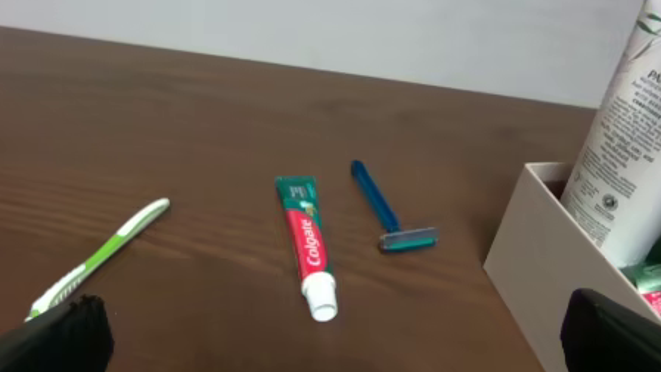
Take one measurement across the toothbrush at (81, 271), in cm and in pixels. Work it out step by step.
Physical size ≈ 11.8 cm
Edge pixels: (25, 321), (166, 199)
Apparent size = √((166 − 25)² + (321 − 199)²) = 186 px
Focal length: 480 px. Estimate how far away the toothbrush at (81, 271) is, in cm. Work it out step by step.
Depth = focal length × physical size ÷ apparent size = 480 × 11.8 ÷ 186 = 30.5 cm
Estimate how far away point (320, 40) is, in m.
0.602
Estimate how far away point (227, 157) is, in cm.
43.6
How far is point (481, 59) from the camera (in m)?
0.593
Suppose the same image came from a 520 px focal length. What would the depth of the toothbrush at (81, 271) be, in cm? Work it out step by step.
Depth = focal length × physical size ÷ apparent size = 520 × 11.8 ÷ 186 = 33.0 cm
